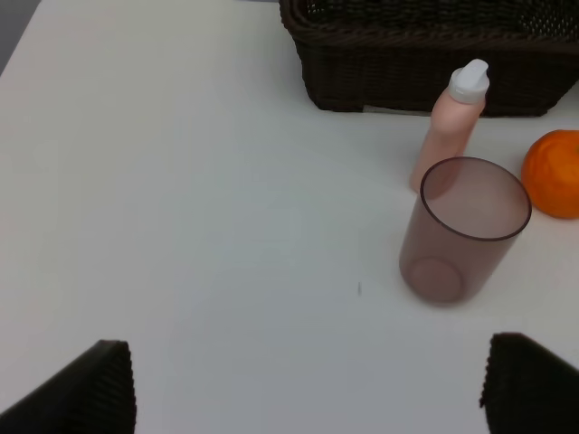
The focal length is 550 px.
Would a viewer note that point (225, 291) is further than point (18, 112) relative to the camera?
No

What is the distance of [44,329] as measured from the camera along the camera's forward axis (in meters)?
0.384

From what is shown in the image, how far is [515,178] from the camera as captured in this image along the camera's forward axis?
0.359 meters

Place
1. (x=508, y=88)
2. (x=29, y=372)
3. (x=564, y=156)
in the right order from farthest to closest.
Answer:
(x=508, y=88) → (x=564, y=156) → (x=29, y=372)

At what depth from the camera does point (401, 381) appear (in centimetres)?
37.7

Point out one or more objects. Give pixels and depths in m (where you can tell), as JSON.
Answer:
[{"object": "pink bottle", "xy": [450, 127], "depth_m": 0.411}, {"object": "cup", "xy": [466, 231]}]

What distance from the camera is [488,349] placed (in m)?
0.394

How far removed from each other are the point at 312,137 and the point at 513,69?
0.593 feet

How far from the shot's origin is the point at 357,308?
40.7 cm

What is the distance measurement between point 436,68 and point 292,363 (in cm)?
27.4

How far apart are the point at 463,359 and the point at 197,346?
18.7 cm

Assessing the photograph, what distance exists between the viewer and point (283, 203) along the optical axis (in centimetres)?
46.0

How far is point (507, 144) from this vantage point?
20.31 inches

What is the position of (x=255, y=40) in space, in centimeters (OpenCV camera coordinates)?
(-4.1, -19.2, 58.4)

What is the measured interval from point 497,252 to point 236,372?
0.614 feet

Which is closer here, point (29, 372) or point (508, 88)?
point (29, 372)

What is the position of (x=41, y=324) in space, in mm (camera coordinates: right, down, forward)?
(-177, 72, 386)

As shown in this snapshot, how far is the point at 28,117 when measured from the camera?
1.640 feet
